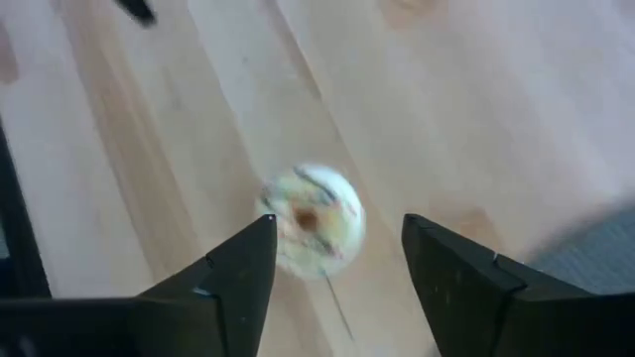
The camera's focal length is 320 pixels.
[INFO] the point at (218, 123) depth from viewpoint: 0.173 m
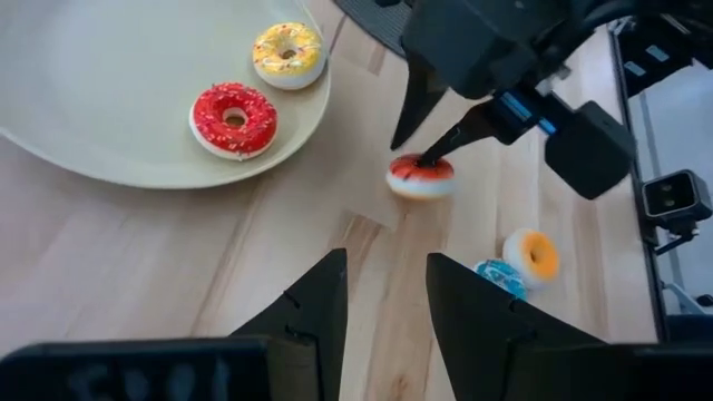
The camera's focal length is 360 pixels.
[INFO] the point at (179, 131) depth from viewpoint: 0.211 m
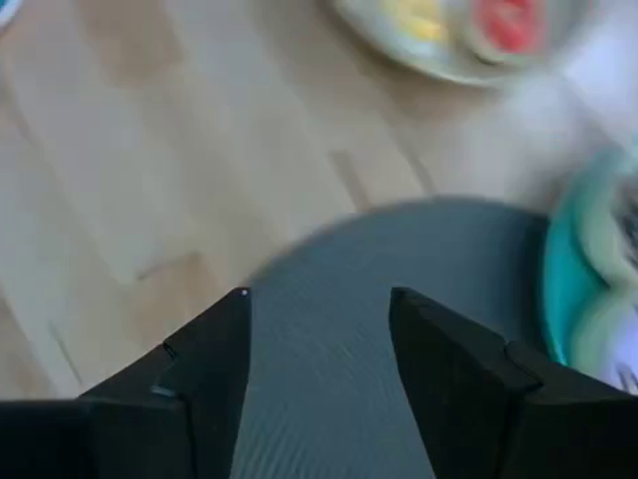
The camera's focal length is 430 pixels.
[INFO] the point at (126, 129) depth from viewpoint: 0.215 m
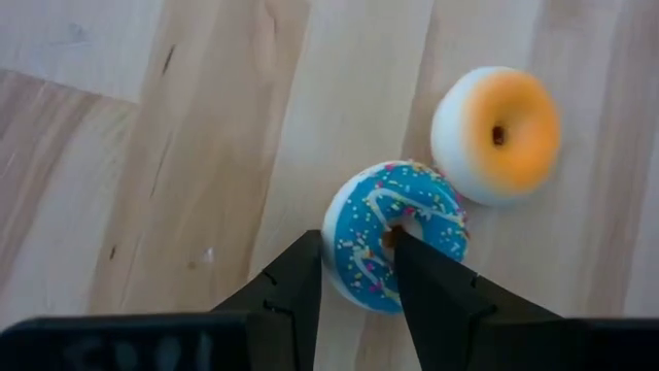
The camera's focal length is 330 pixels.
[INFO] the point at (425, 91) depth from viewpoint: 0.123 m
